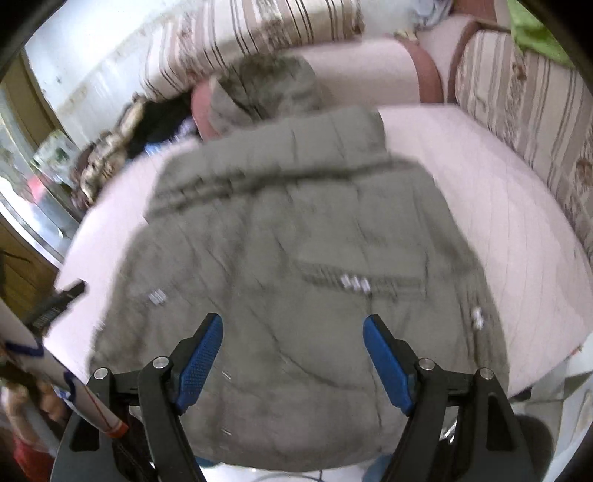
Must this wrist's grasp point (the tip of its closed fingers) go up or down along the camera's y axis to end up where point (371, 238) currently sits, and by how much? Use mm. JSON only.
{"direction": "up", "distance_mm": 54}

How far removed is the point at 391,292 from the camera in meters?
0.194

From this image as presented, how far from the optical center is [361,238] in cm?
23.1

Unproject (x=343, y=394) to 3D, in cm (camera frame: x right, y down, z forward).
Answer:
(4.1, 11.3, 15.7)

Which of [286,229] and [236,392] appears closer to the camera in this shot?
[236,392]

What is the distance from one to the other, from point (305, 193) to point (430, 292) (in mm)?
214

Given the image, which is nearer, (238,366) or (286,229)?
(238,366)

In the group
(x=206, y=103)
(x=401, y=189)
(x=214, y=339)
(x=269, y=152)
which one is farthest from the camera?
(x=206, y=103)

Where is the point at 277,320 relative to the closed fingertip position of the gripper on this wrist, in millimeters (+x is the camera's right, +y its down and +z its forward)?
(-15, 24, 75)

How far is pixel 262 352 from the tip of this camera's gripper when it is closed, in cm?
8.4

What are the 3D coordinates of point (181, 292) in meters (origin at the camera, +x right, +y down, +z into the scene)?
(-0.134, 0.045, 0.250)

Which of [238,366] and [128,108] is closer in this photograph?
[238,366]

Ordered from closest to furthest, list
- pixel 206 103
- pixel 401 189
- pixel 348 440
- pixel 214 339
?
pixel 214 339 < pixel 348 440 < pixel 401 189 < pixel 206 103

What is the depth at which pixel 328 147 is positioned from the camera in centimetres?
31.8

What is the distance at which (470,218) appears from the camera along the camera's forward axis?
256 millimetres

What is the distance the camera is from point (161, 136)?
2.139 feet

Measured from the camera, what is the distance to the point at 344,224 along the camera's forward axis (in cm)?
25.1

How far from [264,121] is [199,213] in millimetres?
336

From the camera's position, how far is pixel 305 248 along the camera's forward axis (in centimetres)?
24.6

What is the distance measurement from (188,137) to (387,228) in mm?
760

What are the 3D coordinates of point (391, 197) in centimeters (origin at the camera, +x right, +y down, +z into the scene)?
(12.0, -7.1, 25.2)

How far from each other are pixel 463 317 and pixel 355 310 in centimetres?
10.7

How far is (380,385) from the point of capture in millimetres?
157

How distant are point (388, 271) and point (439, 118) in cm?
56.4

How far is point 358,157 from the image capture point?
11.83 inches

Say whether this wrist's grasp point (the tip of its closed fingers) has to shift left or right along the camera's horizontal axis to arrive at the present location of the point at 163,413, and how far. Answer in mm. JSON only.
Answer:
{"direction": "left", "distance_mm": 38}

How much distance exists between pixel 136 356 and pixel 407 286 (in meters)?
0.328
